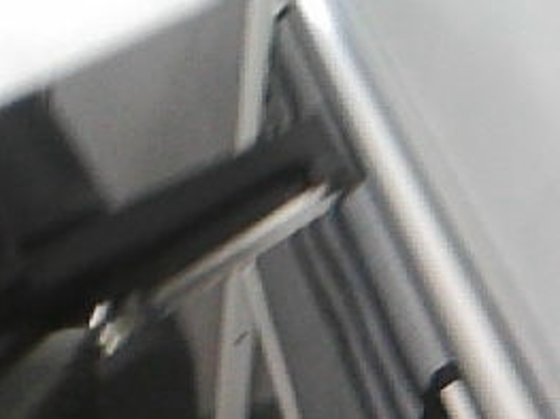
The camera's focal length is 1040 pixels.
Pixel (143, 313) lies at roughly 19.3 centimetres from the camera.
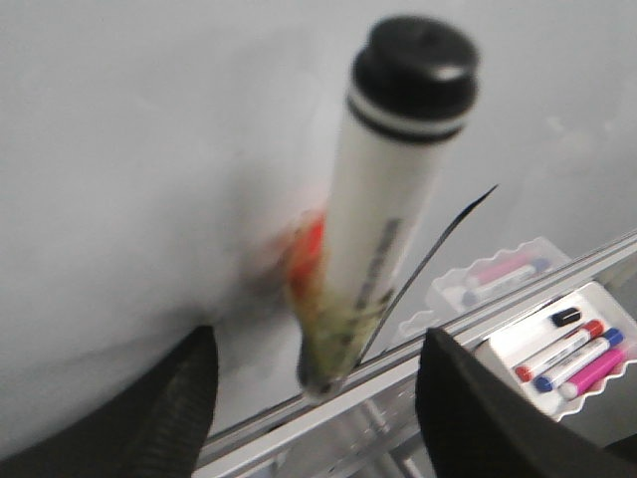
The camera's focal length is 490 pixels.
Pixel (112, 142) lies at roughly 7.1 centimetres from the camera.
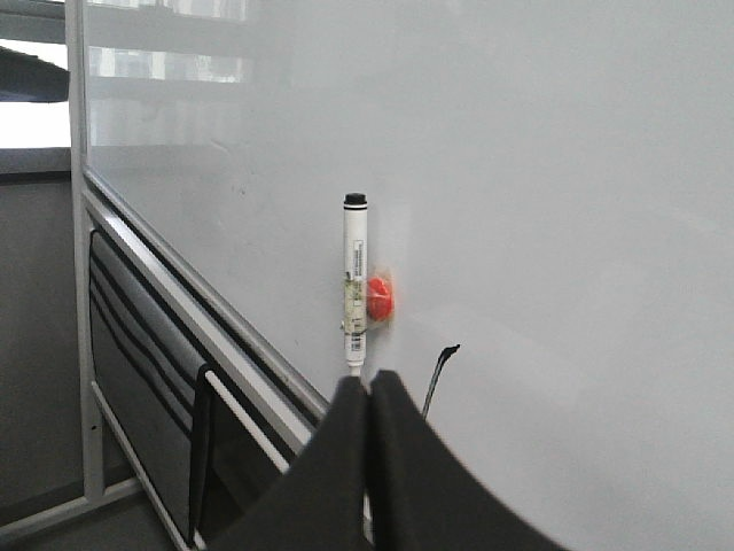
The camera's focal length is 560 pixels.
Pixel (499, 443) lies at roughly 32.0 centimetres from the camera.
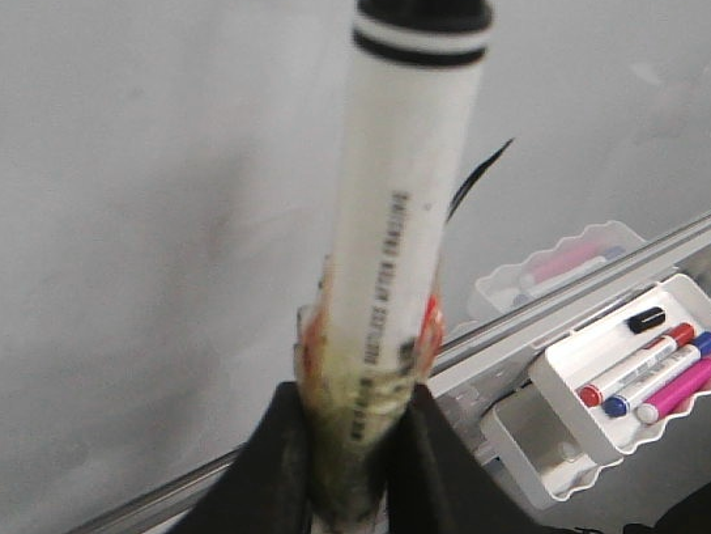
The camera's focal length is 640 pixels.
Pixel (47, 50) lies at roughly 7.6 centimetres from the camera.
